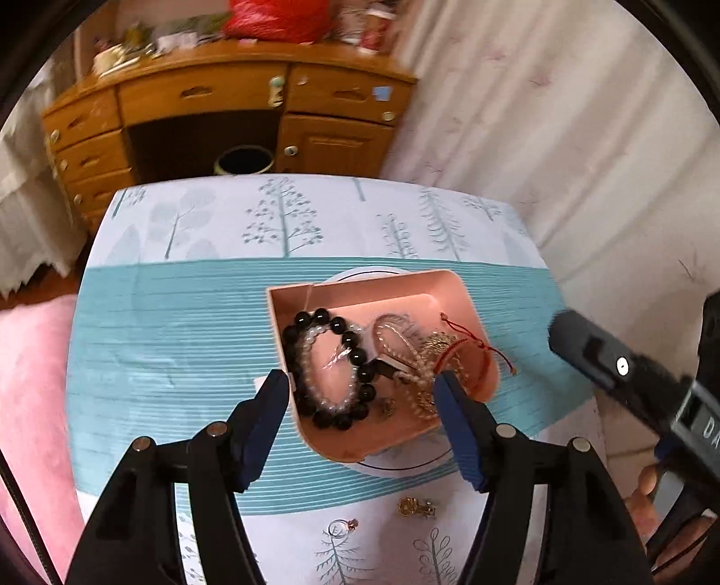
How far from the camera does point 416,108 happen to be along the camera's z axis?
24.93 inches

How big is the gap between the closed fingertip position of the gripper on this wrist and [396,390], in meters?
0.12

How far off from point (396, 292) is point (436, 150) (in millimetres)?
538

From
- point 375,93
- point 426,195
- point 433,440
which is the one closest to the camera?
point 433,440

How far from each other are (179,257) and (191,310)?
0.06 m

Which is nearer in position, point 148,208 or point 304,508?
point 304,508

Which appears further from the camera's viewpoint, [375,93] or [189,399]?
[375,93]

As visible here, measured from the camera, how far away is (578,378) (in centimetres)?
31.0

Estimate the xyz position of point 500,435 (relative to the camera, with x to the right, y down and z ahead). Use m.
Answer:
(0.044, 0.040, 0.071)

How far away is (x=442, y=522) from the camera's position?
0.19 meters

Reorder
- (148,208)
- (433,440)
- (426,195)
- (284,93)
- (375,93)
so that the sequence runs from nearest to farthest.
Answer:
(433,440), (148,208), (426,195), (284,93), (375,93)

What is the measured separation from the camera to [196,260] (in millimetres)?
240

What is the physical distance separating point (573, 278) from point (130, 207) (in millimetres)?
658

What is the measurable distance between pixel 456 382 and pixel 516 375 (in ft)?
0.78

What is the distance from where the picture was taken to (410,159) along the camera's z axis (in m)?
0.71

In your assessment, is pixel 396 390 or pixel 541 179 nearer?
pixel 396 390

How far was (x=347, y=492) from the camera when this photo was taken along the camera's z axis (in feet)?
0.61

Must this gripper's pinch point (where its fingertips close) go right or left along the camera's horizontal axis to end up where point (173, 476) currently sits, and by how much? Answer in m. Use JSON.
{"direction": "left", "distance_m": 0.056}

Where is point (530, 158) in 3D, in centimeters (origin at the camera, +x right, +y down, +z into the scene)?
(33.1, -28.1, 40.2)

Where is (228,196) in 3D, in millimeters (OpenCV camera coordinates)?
(-154, -128, 285)

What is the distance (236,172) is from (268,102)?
16.06 inches

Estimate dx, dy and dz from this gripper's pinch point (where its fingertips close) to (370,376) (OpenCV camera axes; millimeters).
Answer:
(10, 23, 88)

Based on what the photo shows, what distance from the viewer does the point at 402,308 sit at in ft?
0.91

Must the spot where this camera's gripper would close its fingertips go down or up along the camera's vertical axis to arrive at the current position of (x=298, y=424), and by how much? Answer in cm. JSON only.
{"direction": "down", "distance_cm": 3.9}

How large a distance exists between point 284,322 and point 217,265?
0.10 m

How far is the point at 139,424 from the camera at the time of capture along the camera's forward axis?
160mm

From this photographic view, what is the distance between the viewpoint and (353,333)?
0.23 metres
